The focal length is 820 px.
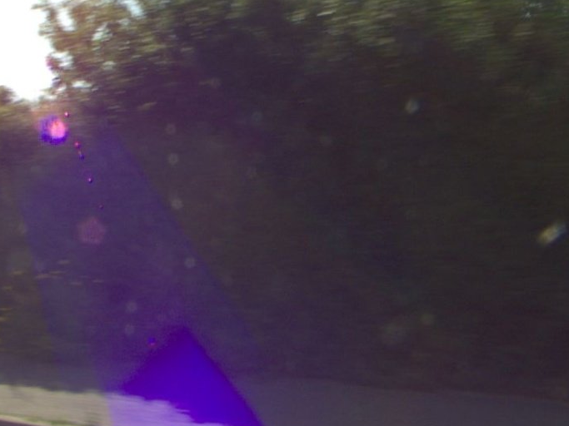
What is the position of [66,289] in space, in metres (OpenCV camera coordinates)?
(-2.50, 0.84, 9.15)

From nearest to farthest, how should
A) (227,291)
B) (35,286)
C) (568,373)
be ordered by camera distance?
(568,373)
(227,291)
(35,286)

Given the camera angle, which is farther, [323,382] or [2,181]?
[2,181]

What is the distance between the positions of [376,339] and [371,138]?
5.97 feet

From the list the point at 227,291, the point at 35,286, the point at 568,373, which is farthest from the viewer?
the point at 35,286

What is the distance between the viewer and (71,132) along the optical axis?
930 cm

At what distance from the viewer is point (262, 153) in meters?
8.50

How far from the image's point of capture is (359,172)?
8169 mm

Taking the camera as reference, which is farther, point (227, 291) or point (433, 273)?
point (227, 291)

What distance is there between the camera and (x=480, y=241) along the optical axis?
25.2 ft

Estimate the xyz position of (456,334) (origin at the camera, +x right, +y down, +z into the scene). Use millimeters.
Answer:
(1472, 1044, 7747)

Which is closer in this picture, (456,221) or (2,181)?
(456,221)

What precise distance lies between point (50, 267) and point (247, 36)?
10.9ft

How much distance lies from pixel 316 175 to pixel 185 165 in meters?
1.43

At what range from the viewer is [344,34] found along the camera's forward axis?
25.5ft

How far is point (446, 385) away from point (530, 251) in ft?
4.32

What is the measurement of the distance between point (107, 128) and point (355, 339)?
11.1ft

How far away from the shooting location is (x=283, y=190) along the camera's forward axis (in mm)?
8409

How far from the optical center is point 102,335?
8748 millimetres

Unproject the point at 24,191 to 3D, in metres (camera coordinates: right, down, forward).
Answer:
(-3.06, -0.25, 9.34)

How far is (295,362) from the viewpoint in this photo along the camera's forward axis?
312 inches

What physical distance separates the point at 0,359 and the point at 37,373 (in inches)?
25.7

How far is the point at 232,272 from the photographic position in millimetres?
8298
